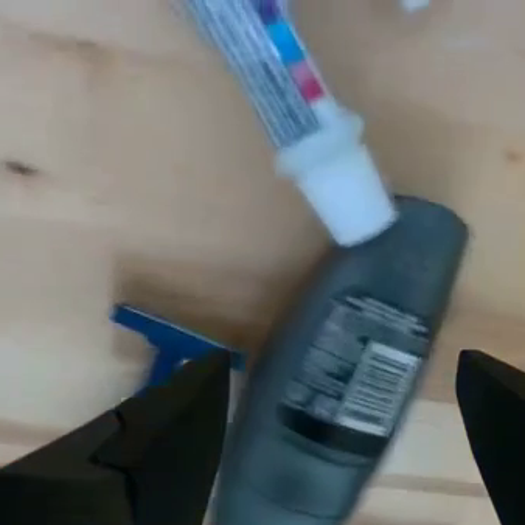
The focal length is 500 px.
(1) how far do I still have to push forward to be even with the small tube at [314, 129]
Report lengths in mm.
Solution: 14
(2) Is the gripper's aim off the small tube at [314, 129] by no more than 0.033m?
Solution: no
